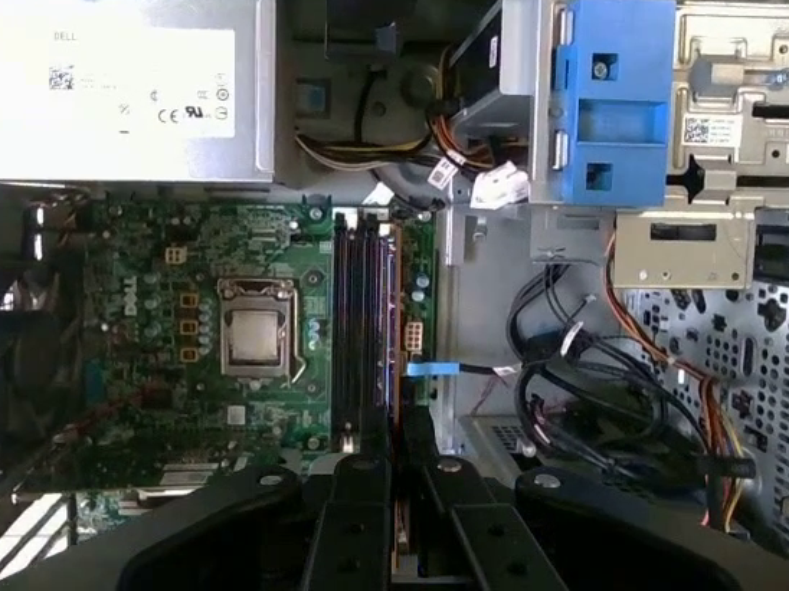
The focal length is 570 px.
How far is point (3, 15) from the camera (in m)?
0.223
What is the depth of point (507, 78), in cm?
23.1
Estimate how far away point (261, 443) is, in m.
0.369
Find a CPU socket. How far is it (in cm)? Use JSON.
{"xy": [257, 307], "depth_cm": 37.7}
